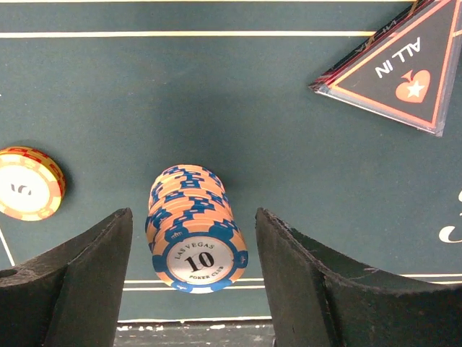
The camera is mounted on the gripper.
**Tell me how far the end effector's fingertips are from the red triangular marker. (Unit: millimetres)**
112 millimeters

